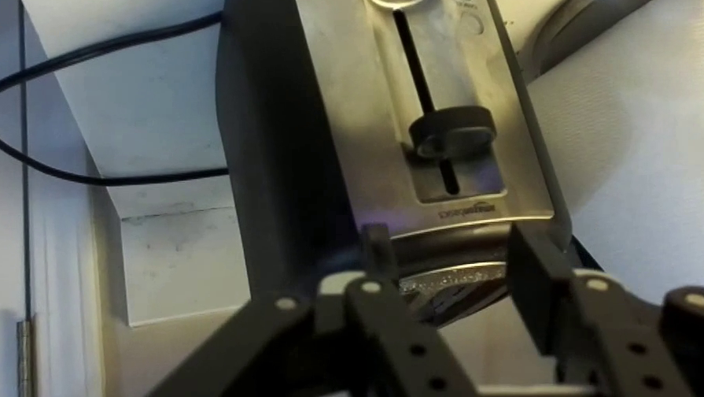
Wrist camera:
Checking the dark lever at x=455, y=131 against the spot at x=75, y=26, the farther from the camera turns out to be the spot at x=75, y=26.
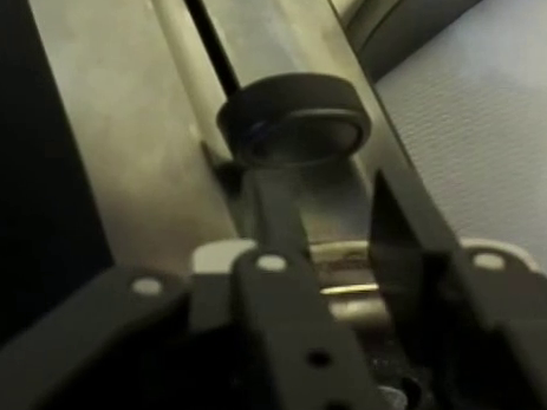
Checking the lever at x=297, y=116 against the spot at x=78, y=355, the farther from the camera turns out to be the lever at x=297, y=116.
